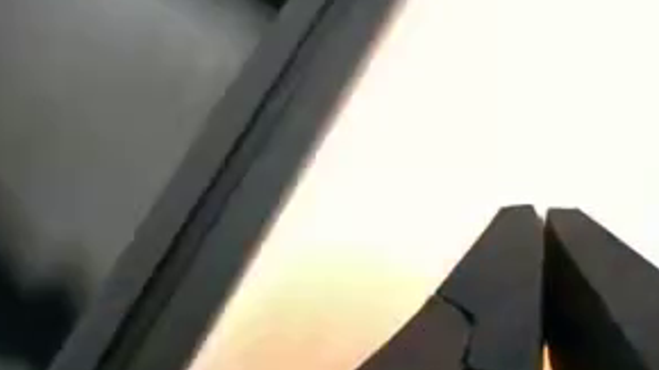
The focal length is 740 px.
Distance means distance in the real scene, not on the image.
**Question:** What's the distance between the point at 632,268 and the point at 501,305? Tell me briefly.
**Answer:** Just about 0.7 inches.

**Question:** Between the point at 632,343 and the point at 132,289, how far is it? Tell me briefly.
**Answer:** approx 3.8 inches

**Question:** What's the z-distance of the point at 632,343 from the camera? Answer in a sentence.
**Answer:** The camera is 2.5 inches from the point at 632,343.

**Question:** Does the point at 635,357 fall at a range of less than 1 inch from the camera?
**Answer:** No

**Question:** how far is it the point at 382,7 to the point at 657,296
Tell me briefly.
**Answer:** Estimated: 3.8 inches.

